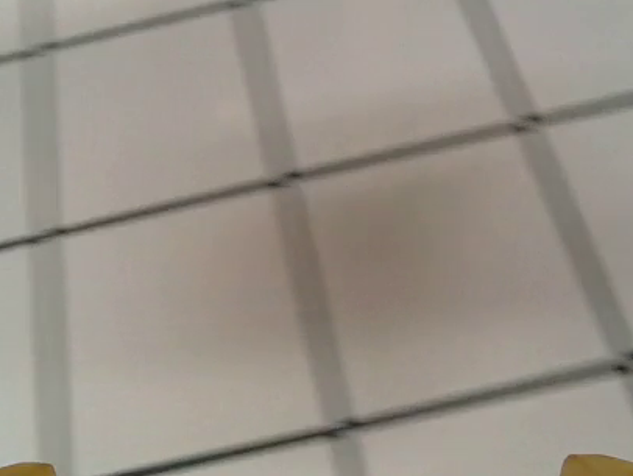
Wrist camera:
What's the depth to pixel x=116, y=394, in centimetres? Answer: around 21.8 centimetres
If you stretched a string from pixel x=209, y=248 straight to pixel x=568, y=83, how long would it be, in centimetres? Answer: around 16.3 centimetres
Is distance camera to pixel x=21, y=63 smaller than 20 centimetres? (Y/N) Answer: N
